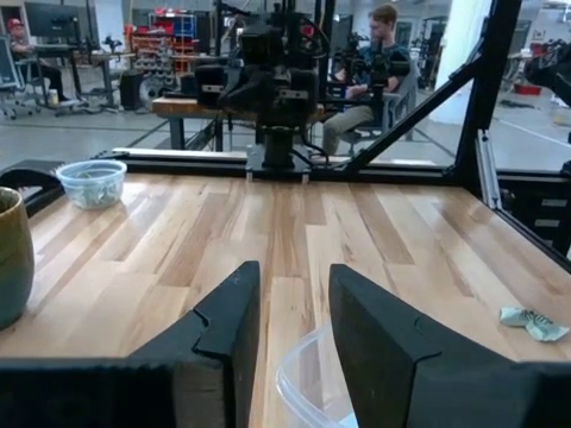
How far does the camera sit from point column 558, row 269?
49.2 cm.
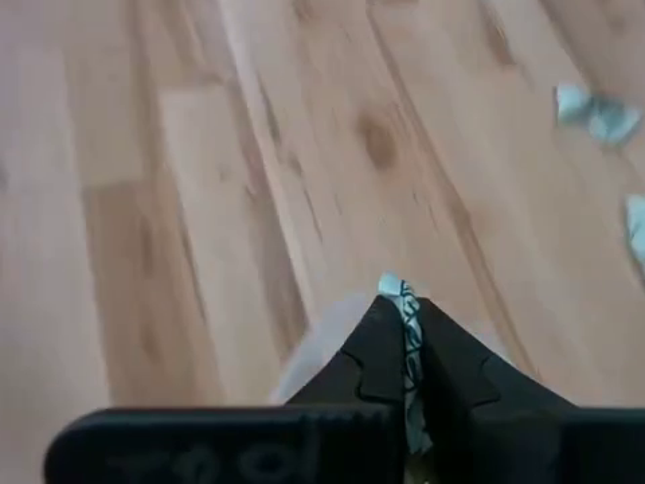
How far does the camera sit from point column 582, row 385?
20.7 cm.
